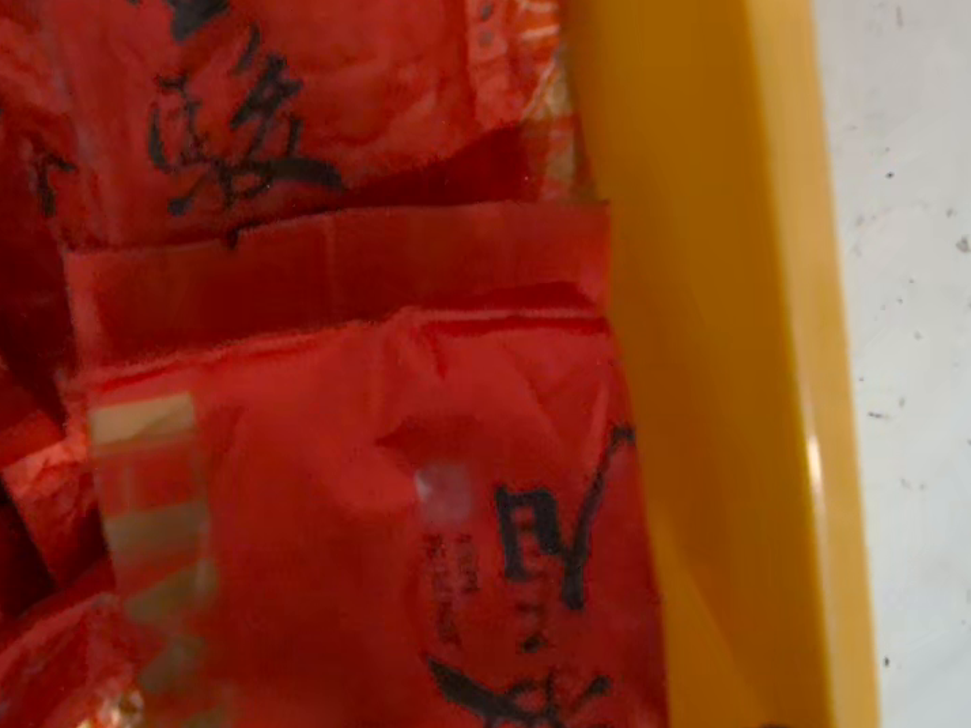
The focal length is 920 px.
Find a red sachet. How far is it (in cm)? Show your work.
Position in the image: (371, 485)
Endpoints: (152, 701), (658, 628)
Size in the image = sqrt((658 - 152)^2 + (701 - 628)^2) = 511 px
True size ≈ 5.1 cm
Depth = focal length * true size / size in the image = 920 * 5.1 / 511 = 9.2 cm
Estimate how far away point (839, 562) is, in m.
0.090
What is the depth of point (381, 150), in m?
0.089
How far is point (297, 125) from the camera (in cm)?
8.5
